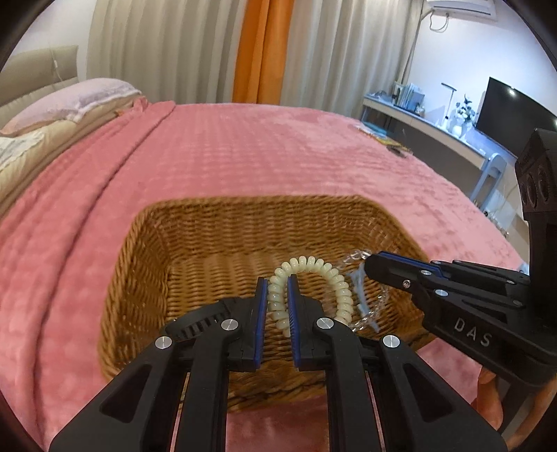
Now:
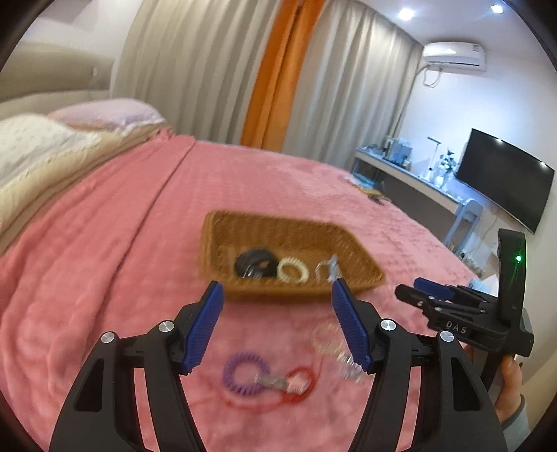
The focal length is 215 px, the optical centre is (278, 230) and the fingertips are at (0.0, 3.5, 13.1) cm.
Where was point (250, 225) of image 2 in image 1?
[218, 218]
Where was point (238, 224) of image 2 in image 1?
[197, 218]
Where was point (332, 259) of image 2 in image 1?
[364, 256]
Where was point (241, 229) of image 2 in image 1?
[202, 226]
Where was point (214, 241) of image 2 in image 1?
[147, 260]
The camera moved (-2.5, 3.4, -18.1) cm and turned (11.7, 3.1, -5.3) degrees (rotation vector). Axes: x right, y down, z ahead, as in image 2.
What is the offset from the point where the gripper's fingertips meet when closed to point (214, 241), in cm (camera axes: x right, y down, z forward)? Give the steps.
In image 1: (147, 260)
Lens distortion: too large to triangulate
Depth ≈ 32.5 cm
Right of the camera ≈ -10.0 cm
Down from the camera ≈ 1.7 cm
Offset = (right, down, depth) - fingertips = (-10.0, 1.7, 32.5) - (0.0, 3.5, 13.1) = (-10.0, -1.8, 19.4) cm
Between the fingers? no
